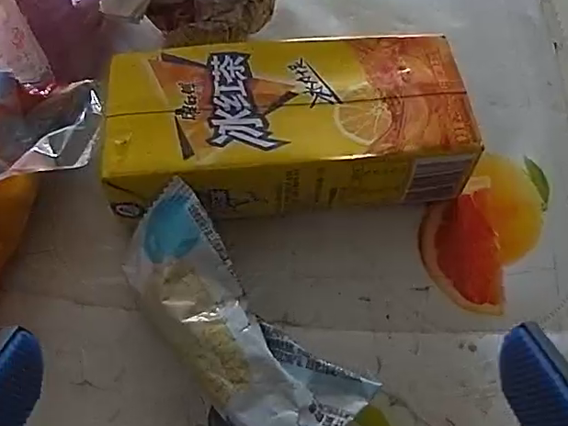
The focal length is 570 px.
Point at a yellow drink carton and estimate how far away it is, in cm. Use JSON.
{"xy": [349, 121], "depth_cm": 18.9}
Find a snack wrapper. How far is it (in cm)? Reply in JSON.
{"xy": [278, 398], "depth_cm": 15.1}
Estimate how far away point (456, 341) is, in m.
0.183
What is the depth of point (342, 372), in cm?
15.8
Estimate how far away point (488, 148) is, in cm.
22.5
